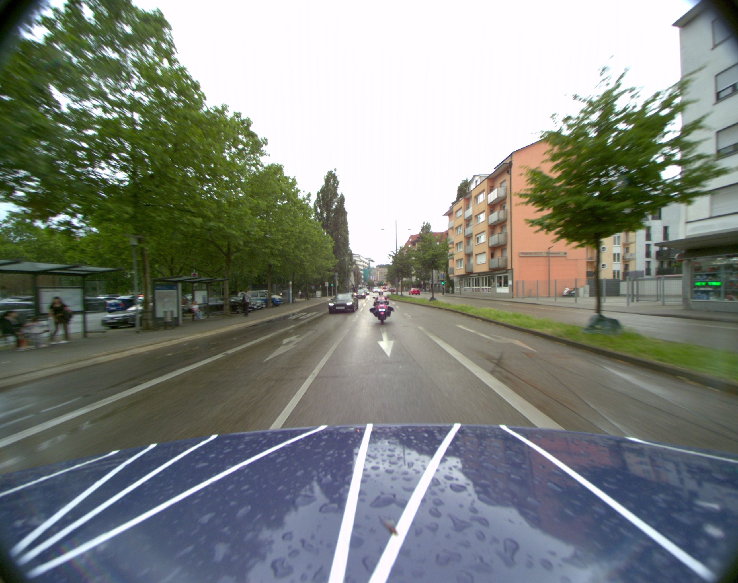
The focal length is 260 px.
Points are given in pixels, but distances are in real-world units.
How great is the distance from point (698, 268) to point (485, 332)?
15.7 metres

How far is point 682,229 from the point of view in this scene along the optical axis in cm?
1480

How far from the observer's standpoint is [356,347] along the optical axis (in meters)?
7.80

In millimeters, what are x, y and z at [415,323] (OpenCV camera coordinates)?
(2124, 1394, 12271)

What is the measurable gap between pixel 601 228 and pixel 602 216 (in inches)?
21.6

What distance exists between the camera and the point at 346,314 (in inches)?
734

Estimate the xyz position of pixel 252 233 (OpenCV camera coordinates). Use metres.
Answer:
(-6.54, -3.40, 14.34)

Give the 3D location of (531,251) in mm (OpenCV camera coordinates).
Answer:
(19294, -5141, 31111)

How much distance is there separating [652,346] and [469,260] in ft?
128

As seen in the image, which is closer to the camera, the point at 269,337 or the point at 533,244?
the point at 269,337

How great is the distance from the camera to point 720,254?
508 inches

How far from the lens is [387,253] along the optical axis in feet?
111

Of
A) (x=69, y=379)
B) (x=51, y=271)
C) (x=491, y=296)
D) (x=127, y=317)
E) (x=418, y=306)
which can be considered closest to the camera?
(x=69, y=379)

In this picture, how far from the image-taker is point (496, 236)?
107 ft

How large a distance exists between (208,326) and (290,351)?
9209 millimetres

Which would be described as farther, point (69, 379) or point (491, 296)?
point (491, 296)

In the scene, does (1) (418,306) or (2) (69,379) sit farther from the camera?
(1) (418,306)

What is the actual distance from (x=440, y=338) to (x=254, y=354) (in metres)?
5.75

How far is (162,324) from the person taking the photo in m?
13.8

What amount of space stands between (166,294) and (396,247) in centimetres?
3011

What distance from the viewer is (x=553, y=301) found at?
2435 centimetres

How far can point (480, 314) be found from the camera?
1308cm

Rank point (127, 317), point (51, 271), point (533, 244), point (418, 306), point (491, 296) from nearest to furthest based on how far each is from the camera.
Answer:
point (51, 271) < point (127, 317) < point (418, 306) < point (533, 244) < point (491, 296)
